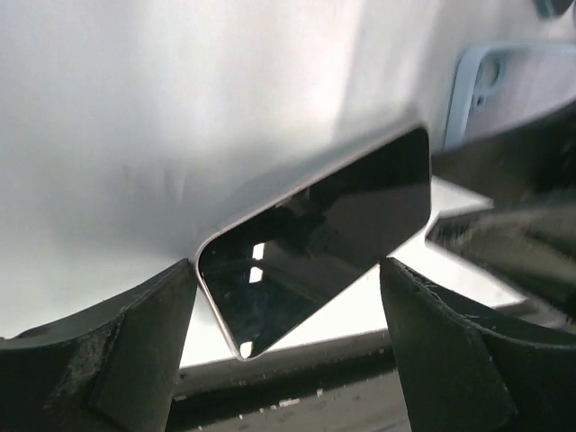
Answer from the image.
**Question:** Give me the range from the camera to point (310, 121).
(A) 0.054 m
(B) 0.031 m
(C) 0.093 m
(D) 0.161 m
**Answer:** D

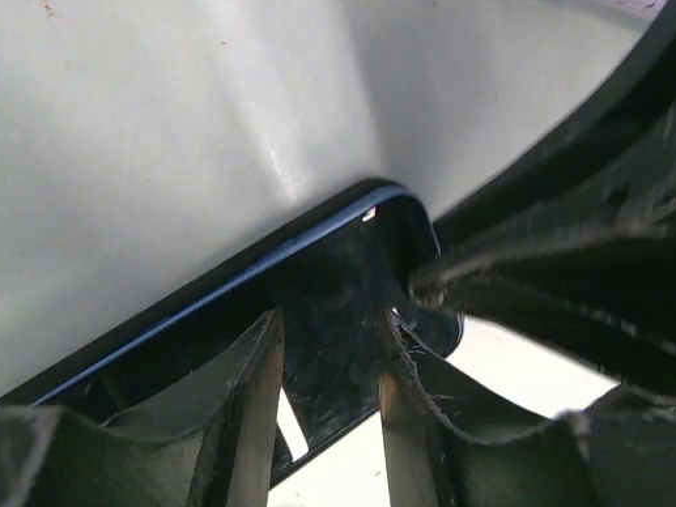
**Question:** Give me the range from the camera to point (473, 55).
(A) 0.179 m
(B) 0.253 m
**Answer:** A

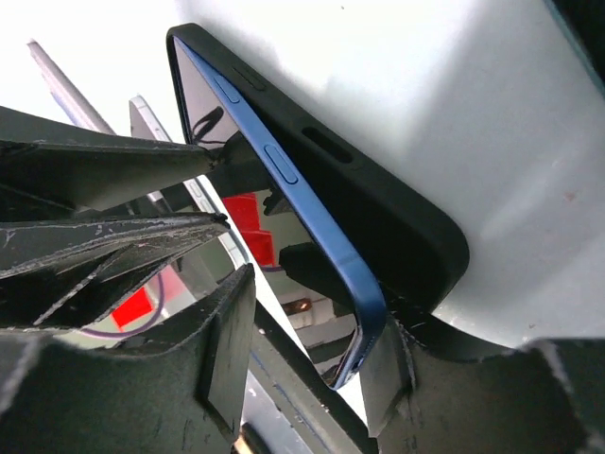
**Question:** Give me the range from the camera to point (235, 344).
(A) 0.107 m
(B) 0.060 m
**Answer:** A

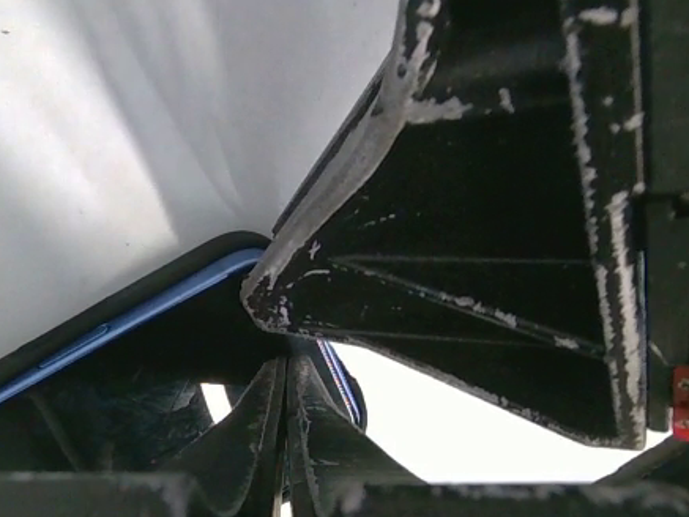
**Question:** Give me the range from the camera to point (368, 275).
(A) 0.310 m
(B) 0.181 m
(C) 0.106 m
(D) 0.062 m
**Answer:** C

